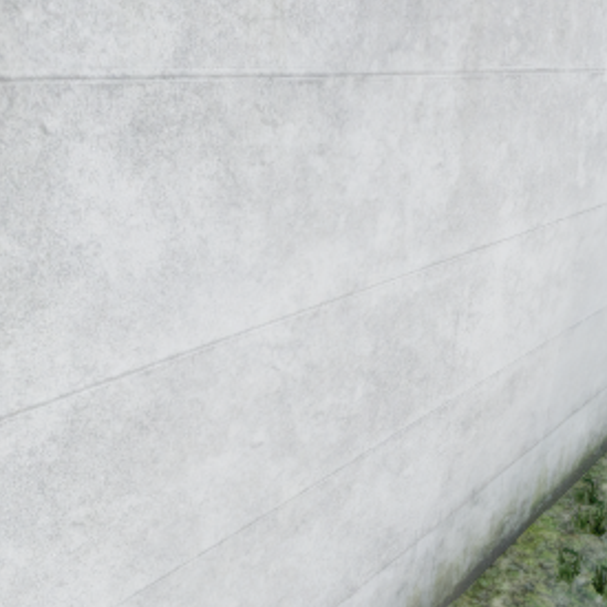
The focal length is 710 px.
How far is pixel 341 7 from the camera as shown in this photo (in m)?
3.90

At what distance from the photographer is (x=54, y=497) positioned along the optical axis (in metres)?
3.31

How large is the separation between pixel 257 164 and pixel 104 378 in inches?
53.1

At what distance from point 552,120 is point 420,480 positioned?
332 centimetres

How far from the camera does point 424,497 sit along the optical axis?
626 centimetres

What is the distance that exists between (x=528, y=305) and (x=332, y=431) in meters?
2.90

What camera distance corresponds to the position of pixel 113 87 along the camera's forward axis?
301cm

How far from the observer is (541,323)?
7.21 metres

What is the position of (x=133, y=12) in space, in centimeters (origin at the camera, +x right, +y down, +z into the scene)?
(-71, -122, 299)

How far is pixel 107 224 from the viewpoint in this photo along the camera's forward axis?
315cm

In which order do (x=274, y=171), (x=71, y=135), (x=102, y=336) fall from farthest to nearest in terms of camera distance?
1. (x=274, y=171)
2. (x=102, y=336)
3. (x=71, y=135)

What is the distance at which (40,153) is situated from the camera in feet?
9.34

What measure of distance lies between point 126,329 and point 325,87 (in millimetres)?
1749

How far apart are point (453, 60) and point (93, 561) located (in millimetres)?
3834

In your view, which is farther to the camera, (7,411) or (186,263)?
(186,263)

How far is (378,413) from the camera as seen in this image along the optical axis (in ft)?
17.4

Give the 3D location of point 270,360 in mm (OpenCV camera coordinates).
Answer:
(-201, 349, 4217)

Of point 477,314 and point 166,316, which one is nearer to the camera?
point 166,316

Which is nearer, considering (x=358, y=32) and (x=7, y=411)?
(x=7, y=411)

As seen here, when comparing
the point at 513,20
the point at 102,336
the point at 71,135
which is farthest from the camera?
the point at 513,20

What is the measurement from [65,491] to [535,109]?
4.68 meters

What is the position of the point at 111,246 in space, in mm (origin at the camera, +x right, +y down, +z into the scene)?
(-870, -255, 3197)

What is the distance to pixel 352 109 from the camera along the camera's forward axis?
4179mm
